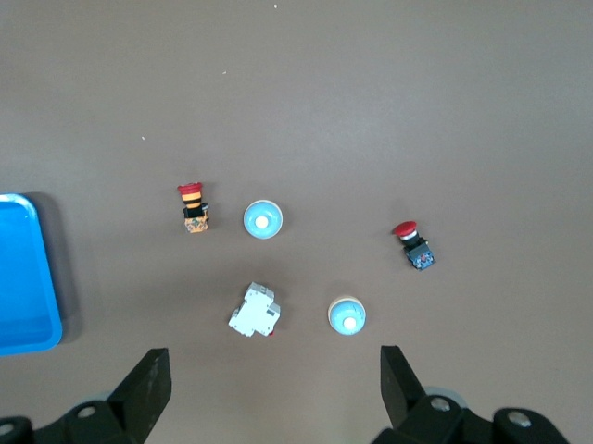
position of the white breaker wrt camera, x forward, y left, z up, units m?
=> (0.587, 0.071, -0.146)
